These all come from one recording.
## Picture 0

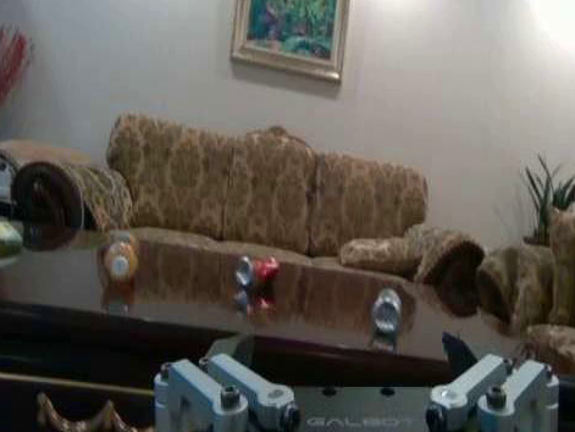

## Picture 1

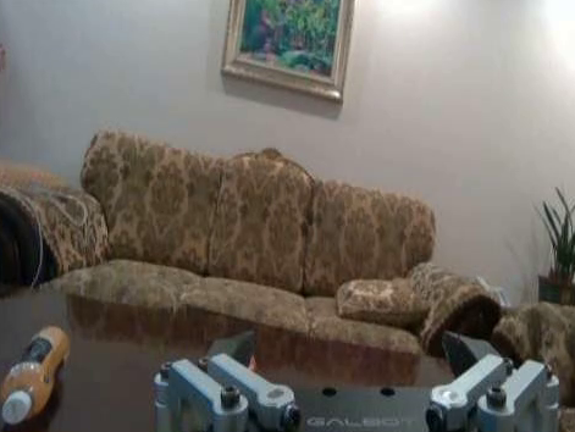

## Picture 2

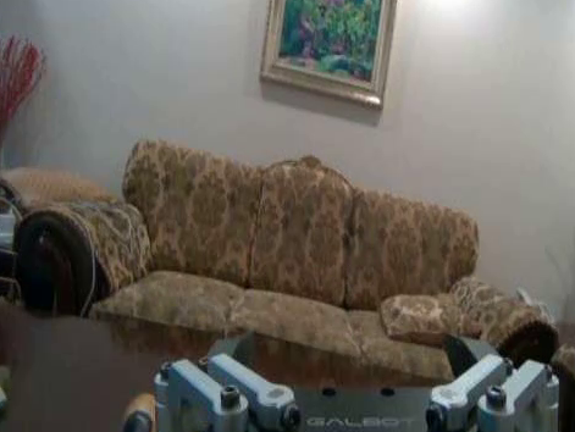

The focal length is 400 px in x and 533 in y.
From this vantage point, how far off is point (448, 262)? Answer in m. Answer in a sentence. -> The scene depth at point (448, 262) is 2.20 m.
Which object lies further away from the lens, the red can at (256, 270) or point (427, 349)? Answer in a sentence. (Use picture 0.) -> When the red can at (256, 270) and point (427, 349) are compared by camera distance, the farther is the red can at (256, 270).
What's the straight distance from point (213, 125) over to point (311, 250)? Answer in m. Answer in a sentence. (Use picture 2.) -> distance from point (213, 125) to point (311, 250) is roughly 0.89 m
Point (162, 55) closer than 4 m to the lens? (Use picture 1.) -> yes
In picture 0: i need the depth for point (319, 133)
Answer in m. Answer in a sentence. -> The distance between the lens and point (319, 133) is 2.86 m.
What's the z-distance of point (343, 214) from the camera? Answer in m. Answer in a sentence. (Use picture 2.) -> The camera sees point (343, 214) at a depth of 2.27 m.
